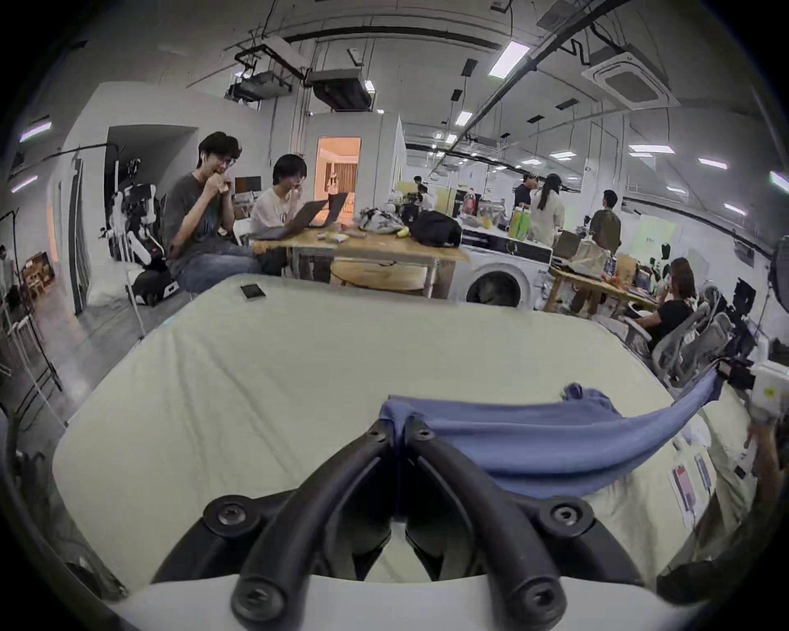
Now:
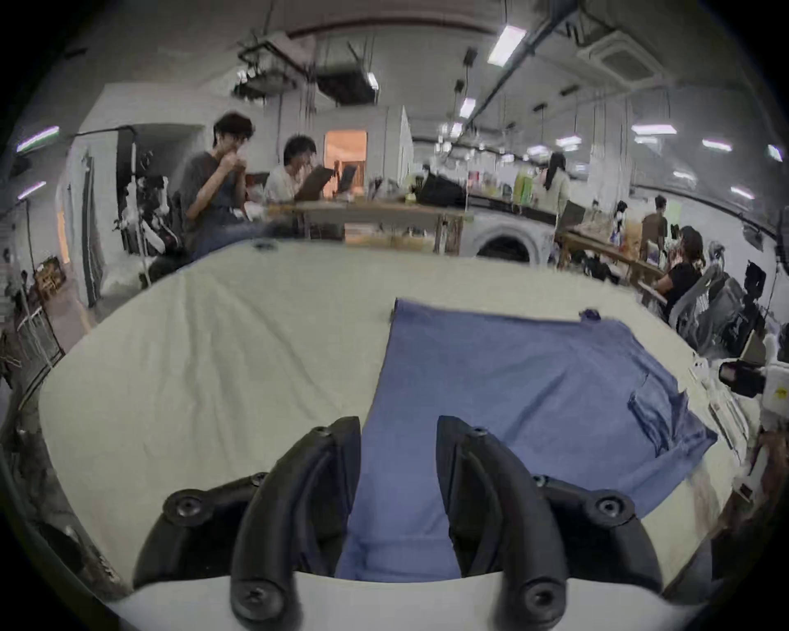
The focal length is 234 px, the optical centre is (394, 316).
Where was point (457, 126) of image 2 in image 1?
[452, 134]
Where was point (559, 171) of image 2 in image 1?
[554, 193]
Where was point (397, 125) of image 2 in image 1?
[392, 134]
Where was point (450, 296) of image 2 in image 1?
[442, 376]
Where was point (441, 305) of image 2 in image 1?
[434, 391]
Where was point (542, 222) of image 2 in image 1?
[537, 258]
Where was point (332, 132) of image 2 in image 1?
[326, 137]
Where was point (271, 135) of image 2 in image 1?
[264, 136]
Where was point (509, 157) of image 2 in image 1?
[502, 166]
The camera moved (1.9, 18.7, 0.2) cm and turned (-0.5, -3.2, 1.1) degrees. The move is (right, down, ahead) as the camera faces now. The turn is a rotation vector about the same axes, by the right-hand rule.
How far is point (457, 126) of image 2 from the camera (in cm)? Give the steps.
In image 1: (452, 134)
Lens distortion: too large to triangulate
Depth by eye ~ 570.3 cm
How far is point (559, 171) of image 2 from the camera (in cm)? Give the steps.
In image 1: (554, 193)
Lens distortion: too large to triangulate
Depth by eye ~ 175.6 cm
